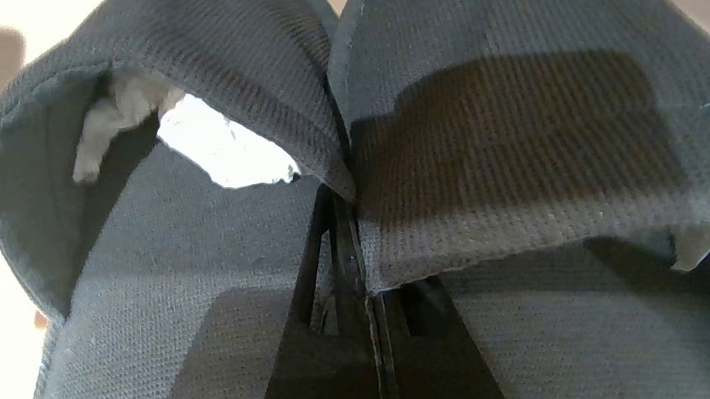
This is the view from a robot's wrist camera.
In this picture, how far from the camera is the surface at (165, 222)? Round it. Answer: Around 13 centimeters
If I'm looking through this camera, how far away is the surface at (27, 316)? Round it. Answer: Around 27 centimeters
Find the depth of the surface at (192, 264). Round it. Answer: Around 12 centimeters
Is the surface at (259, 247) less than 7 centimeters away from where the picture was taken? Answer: No
